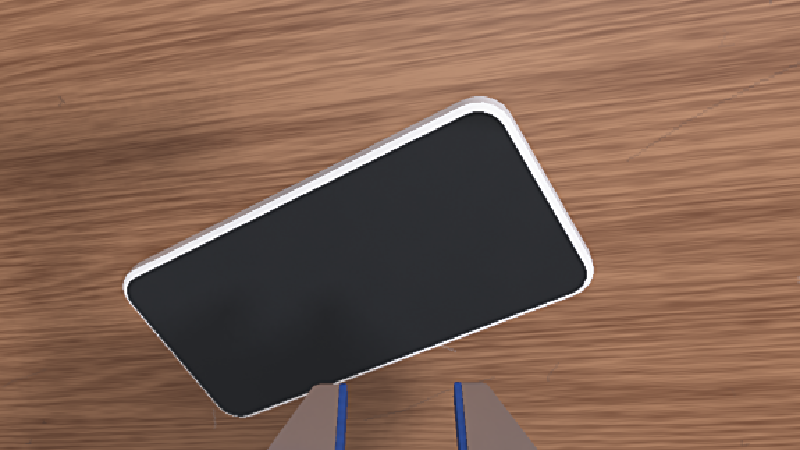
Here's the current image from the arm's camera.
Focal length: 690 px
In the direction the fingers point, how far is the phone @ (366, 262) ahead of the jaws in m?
The axial distance from the jaws to the phone @ (366, 262) is 0.079m.
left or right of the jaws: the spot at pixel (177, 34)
The spot at pixel (177, 34) lies to the gripper's left.
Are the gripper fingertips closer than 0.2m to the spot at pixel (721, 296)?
Yes
